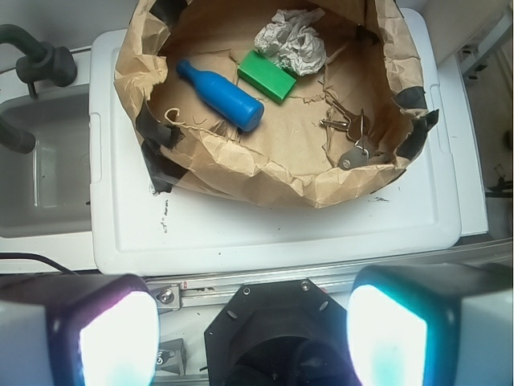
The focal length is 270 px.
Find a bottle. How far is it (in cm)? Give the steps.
Position in the image: (239, 108)
Opposite edges: (210, 105), (227, 79)
Apparent size = sqrt((227 - 210)^2 + (105 - 79)^2) = 31 px
True size: about 3.1 cm
Depth = focal length * true size / apparent size = 270 * 3.1 / 31 = 27.0 cm
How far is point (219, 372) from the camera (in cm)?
24.6
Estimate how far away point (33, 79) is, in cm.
29.8
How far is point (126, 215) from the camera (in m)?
0.288
